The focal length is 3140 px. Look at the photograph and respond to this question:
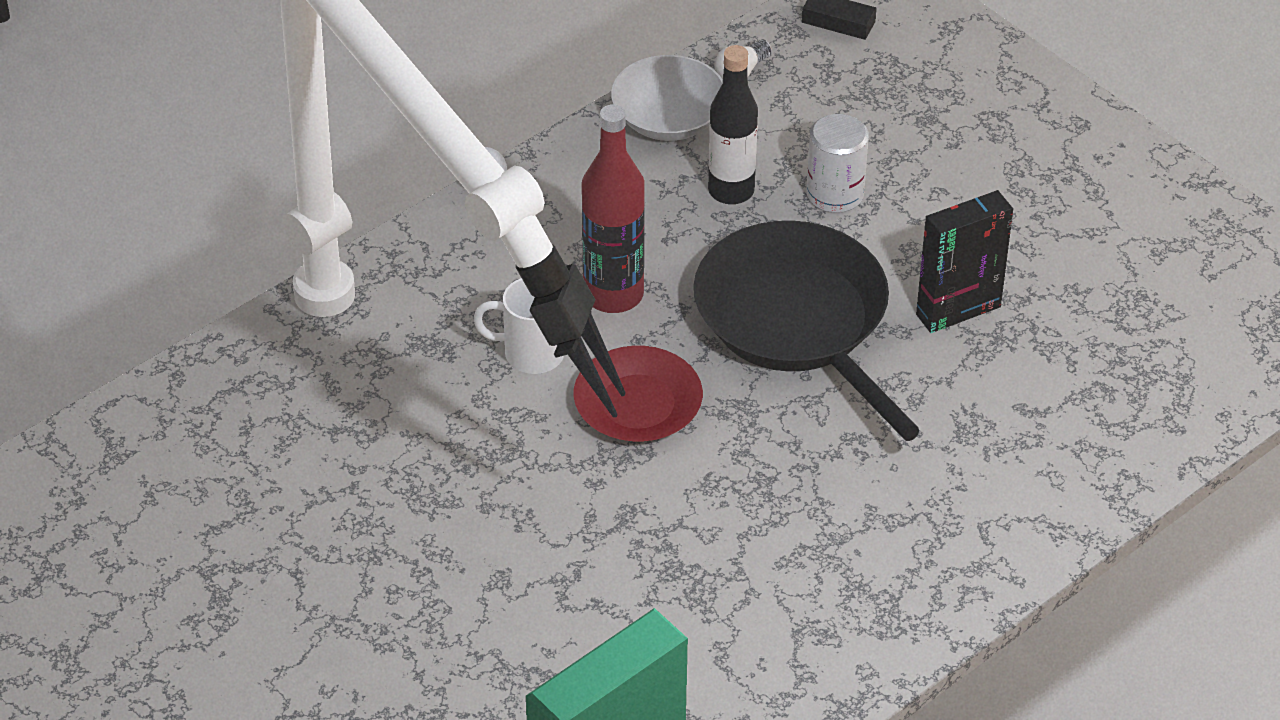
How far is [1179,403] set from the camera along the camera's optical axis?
3.78 meters

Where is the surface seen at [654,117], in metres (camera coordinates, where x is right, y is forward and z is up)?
(0.019, 4.119, 0.318)

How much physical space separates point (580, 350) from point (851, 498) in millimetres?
459

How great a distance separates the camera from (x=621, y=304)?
3873 millimetres

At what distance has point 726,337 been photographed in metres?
3.85

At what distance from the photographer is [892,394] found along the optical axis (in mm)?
3792

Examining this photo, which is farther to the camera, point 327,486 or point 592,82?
point 592,82

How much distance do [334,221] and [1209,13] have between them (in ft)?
6.77

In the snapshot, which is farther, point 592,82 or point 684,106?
point 592,82

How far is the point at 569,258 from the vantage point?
394.7 cm

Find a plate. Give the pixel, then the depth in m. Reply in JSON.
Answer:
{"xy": [648, 397], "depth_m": 3.782}

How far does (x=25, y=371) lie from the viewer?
4.74 m

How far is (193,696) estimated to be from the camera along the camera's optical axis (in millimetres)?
3481

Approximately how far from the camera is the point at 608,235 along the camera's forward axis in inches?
148.96

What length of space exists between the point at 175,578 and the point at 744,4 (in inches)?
80.59

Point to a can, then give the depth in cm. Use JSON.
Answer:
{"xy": [837, 163], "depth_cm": 393.6}

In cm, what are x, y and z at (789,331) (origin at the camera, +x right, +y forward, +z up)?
(18.4, 385.7, 3.5)

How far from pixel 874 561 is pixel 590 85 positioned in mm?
1740

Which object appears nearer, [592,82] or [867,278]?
[867,278]
